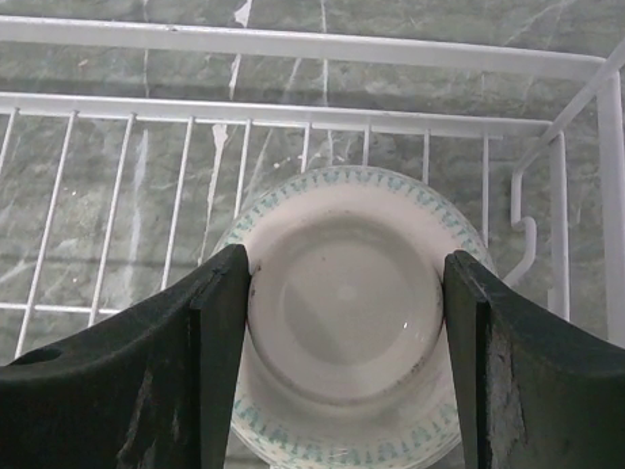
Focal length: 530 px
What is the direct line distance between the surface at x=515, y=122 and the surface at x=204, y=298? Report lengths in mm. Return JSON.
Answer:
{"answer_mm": 168}
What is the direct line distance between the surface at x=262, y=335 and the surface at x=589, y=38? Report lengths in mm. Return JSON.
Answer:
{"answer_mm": 257}
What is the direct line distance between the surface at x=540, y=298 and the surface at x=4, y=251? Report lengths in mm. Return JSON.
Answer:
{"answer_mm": 267}
